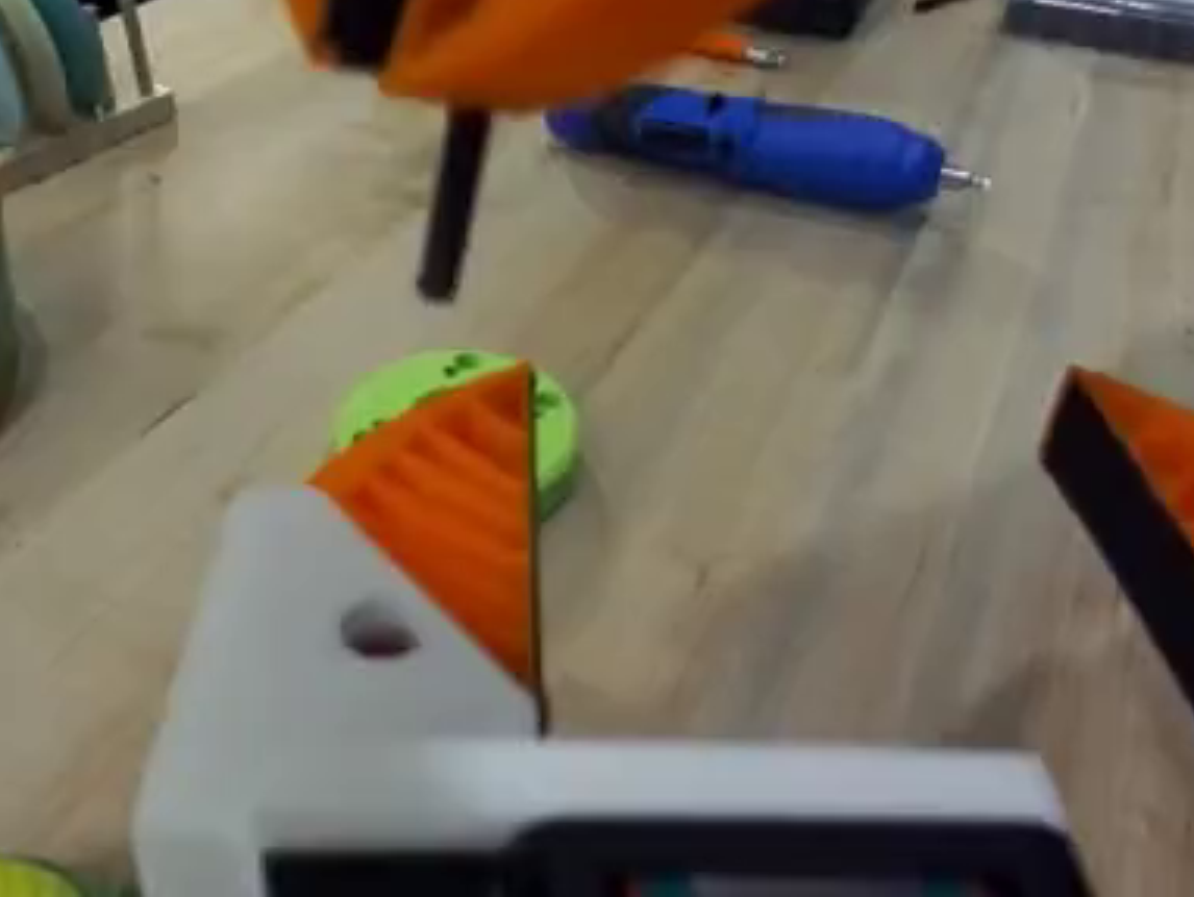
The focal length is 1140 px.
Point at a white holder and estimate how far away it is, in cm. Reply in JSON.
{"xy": [45, 151], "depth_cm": 59.2}
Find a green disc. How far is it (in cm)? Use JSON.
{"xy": [392, 379], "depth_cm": 43.2}
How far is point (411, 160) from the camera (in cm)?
62.2
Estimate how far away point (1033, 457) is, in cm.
43.2
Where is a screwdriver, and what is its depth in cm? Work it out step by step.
Position in the image: (829, 157)
Edges: (761, 188), (777, 105)
Apparent size = √((777 - 761)² + (188 - 105)²) = 85 px
True size ≈ 4.3 cm
Distance from the camera = focal length × true size / apparent size = 1140 × 4.3 / 85 = 57.7 cm
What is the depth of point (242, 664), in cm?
12.6
